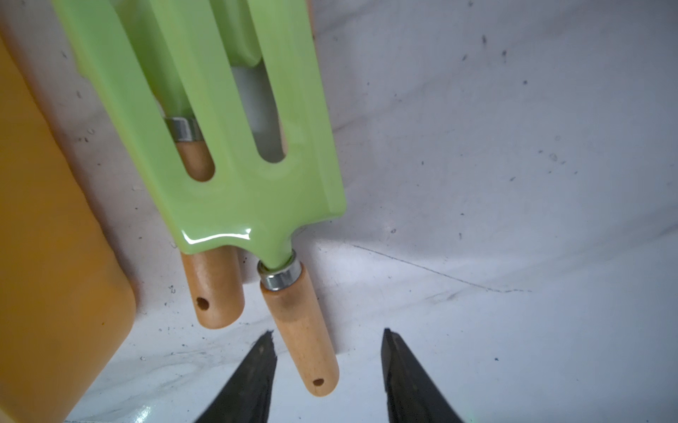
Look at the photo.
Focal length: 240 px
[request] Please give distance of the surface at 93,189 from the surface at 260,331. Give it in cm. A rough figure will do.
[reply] 11
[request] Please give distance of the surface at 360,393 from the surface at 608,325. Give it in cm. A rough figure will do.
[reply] 15
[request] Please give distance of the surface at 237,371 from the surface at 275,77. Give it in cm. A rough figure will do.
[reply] 8
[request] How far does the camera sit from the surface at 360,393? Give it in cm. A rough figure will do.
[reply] 17
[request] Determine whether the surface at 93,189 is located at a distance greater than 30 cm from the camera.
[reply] no
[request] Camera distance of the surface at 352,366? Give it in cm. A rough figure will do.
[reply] 16
